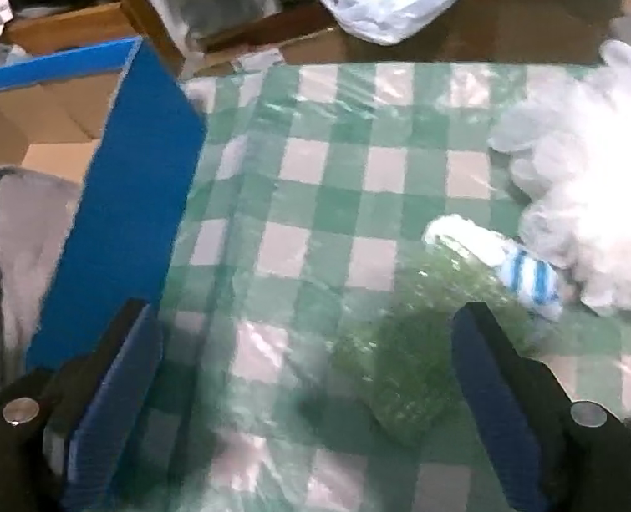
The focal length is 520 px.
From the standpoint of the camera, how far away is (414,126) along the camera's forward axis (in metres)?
0.36

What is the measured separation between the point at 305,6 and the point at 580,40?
46.9cm

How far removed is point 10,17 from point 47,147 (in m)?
0.67

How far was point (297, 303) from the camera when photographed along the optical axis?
0.33 metres

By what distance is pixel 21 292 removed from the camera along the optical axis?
312mm

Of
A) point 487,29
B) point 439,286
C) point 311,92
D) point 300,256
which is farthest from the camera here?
point 487,29

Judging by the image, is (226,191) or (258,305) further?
(226,191)

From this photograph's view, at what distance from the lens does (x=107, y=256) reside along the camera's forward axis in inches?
11.48

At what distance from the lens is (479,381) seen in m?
0.10

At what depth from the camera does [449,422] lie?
0.934ft

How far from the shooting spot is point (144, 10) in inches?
32.26

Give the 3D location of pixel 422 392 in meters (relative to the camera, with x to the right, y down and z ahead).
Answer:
(0.063, 0.082, 0.295)

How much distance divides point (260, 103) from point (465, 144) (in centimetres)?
15.7

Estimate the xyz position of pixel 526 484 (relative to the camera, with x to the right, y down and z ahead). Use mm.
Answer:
(33, 38, 72)

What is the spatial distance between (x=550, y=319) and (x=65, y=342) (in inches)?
10.38

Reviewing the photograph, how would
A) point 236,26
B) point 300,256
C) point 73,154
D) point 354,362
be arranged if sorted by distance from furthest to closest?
point 236,26, point 73,154, point 300,256, point 354,362

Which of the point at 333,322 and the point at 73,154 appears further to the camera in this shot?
the point at 73,154

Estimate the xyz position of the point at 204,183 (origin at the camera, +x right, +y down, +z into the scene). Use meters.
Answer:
(-0.085, -0.055, 0.386)

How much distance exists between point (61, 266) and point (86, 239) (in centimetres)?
2.6

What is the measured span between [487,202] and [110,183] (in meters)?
0.24

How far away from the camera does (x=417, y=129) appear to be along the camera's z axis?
0.36 metres

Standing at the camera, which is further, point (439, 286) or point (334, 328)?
point (334, 328)

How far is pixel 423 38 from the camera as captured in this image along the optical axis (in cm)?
56.4
